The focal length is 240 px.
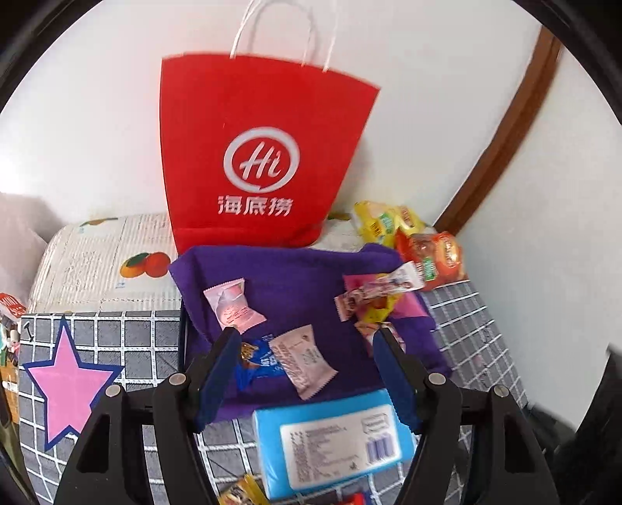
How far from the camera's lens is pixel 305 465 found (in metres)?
0.153

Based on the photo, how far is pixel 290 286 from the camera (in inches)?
12.97

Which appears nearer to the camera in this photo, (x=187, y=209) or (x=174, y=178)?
(x=174, y=178)

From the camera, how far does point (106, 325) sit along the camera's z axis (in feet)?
0.699

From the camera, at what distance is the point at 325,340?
0.293 m

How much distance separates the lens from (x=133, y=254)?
11.57 inches

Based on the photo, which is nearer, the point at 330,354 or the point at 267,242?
the point at 330,354

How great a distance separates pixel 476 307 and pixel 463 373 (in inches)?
7.29

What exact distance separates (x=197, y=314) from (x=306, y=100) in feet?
0.847

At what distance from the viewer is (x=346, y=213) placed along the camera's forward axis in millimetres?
493

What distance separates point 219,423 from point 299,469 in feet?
0.325

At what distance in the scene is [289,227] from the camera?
1.094 feet

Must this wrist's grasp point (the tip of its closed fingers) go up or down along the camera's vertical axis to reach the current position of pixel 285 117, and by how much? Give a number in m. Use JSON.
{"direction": "up", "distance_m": 0.188}

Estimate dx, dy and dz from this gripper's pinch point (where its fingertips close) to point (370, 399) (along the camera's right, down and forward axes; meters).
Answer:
(0.063, 0.092, 0.074)

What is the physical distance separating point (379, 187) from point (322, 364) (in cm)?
38.5

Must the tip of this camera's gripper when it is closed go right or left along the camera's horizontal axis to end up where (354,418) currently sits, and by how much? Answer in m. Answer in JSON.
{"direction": "right", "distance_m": 0.044}

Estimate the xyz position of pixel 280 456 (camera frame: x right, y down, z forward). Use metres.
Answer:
(-0.022, 0.155, 0.153)

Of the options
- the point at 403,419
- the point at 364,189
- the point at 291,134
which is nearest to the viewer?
the point at 403,419

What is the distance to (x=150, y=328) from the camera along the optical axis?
236 mm

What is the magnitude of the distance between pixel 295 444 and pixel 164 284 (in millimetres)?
253

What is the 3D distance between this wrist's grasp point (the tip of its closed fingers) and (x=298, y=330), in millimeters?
140

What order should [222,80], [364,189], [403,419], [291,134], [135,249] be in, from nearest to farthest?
[403,419]
[222,80]
[291,134]
[135,249]
[364,189]

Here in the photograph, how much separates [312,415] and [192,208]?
26.5 centimetres

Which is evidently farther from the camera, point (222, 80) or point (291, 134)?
point (291, 134)

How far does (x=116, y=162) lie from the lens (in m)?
0.255

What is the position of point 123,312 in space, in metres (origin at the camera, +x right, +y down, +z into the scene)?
(-0.232, 0.054, 0.233)

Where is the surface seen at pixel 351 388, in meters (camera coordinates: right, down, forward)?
(0.054, 0.143, 0.262)
